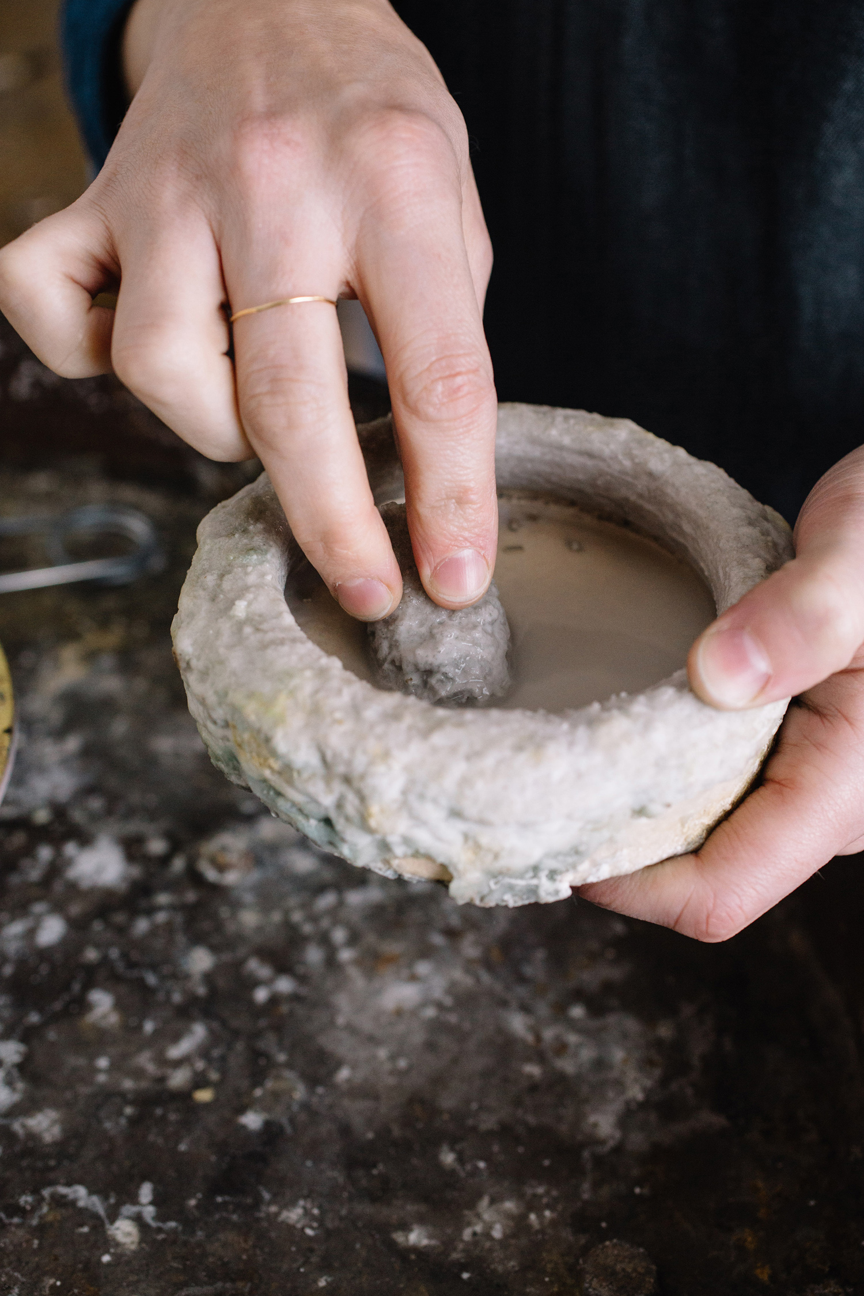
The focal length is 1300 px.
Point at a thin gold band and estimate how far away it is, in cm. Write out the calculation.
Pixel: (279, 303)
Edge pixels: (231, 317), (330, 297)
Size in the image = sqrt((330 - 231)^2 + (317 - 297)^2) = 101 px
Real size: about 1.8 cm
Depth = focal length * real size / size in the image = 1300 * 1.8 / 101 = 23.2 cm
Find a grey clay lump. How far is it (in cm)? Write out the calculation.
Pixel: (439, 636)
Edge pixels: (382, 507), (481, 704)
Size in the image = sqrt((481 - 382)^2 + (704 - 507)^2) = 220 px
Real size: about 4.5 cm
Depth = focal length * real size / size in the image = 1300 * 4.5 / 220 = 26.6 cm
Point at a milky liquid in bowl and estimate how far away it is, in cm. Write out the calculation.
Pixel: (557, 608)
Edge pixels: (293, 612), (713, 604)
Size in the image = sqrt((713 - 293)^2 + (612 - 604)^2) = 420 px
Real size: about 9.3 cm
Depth = focal length * real size / size in the image = 1300 * 9.3 / 420 = 28.8 cm
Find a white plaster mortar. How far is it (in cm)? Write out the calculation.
Pixel: (480, 762)
Edge pixels: (200, 721), (785, 705)
Size in the image = sqrt((785 - 200)^2 + (721 - 705)^2) = 585 px
Real size: about 10.5 cm
Depth = focal length * real size / size in the image = 1300 * 10.5 / 585 = 23.3 cm
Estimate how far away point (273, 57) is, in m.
0.247
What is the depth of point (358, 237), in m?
0.236
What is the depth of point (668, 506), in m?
0.283
